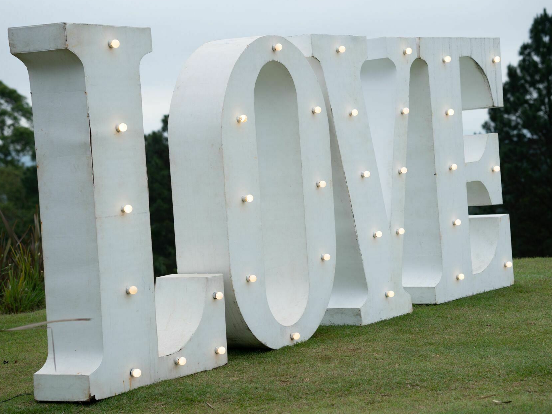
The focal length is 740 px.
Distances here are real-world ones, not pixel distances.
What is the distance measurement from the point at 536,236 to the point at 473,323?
16.5 m

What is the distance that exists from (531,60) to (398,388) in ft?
66.1

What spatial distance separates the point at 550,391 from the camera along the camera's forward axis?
3.82 m

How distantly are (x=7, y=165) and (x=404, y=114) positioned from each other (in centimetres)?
2636

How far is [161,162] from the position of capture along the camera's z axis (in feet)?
82.3

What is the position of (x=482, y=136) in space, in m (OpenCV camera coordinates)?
(2.27, -0.77, 8.06)

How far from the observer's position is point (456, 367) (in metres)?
4.44

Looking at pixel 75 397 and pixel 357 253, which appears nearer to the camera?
pixel 75 397

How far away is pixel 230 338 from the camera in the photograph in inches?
207

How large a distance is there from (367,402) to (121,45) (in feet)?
8.10

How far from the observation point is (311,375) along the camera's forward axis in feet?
14.7

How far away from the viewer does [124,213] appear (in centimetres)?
433

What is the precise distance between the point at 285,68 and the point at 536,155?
18196 millimetres

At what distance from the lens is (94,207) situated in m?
4.11

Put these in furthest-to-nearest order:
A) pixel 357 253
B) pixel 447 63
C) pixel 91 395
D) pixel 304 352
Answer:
1. pixel 447 63
2. pixel 357 253
3. pixel 304 352
4. pixel 91 395

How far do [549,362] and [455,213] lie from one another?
3.23 meters

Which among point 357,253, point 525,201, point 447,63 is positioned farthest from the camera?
point 525,201

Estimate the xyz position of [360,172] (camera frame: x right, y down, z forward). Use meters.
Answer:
(0.73, -0.30, 6.36)

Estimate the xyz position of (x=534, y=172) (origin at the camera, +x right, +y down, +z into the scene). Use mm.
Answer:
(7514, -1002, 21305)

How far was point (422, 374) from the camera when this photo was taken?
4.30 meters

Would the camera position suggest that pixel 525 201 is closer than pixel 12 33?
No

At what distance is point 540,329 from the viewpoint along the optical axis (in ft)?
18.1
